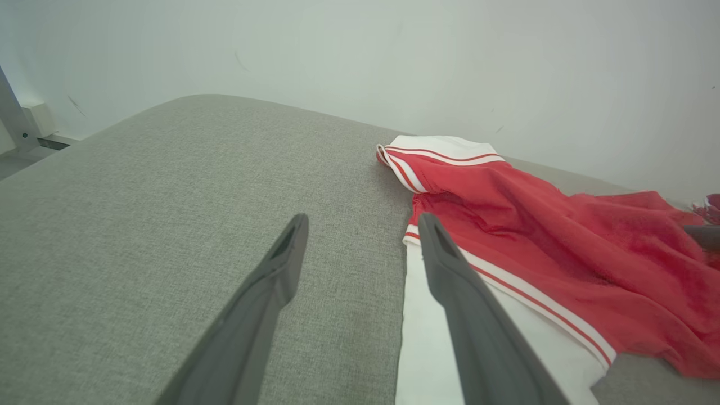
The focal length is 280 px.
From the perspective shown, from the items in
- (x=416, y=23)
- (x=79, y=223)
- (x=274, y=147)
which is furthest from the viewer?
(x=416, y=23)

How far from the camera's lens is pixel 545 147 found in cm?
62.0

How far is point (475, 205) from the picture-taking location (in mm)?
244

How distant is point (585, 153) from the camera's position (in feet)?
2.031

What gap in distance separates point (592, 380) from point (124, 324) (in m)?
0.285

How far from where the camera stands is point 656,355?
18.9 cm

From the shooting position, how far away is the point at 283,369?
0.491 feet

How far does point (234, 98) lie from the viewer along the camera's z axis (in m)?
0.430

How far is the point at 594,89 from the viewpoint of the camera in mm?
543

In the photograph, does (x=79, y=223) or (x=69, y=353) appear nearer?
(x=69, y=353)

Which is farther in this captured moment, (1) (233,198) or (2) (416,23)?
(2) (416,23)

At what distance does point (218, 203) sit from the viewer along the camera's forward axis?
228 mm

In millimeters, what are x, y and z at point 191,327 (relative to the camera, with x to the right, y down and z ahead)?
(-100, 66, 156)

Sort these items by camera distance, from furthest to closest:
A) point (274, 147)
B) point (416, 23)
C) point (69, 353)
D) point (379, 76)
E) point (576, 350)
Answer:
point (379, 76) → point (416, 23) → point (274, 147) → point (576, 350) → point (69, 353)

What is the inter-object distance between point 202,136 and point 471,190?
29.8 centimetres

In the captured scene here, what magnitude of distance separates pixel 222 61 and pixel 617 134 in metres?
0.892

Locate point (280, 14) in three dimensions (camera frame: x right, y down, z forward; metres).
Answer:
(-0.160, -0.398, 0.525)

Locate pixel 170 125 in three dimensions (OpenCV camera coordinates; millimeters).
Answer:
(-232, -109, 321)

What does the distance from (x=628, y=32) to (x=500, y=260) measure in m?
0.610

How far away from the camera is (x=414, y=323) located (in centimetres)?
17.9

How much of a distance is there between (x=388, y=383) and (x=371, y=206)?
0.479 ft

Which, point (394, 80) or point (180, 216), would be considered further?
point (394, 80)

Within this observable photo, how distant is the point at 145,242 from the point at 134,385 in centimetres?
9.8
